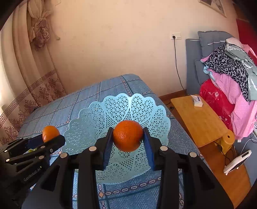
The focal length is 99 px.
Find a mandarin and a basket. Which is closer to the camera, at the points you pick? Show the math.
Mandarin: at (127, 136), depth ≈ 9.9 cm
Basket: at (96, 115), depth ≈ 25.4 cm
Comparison: 9.9 < 25.4
Closer to the camera: mandarin
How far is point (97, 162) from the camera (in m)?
0.063
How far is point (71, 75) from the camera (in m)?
1.021
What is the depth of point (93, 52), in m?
0.927
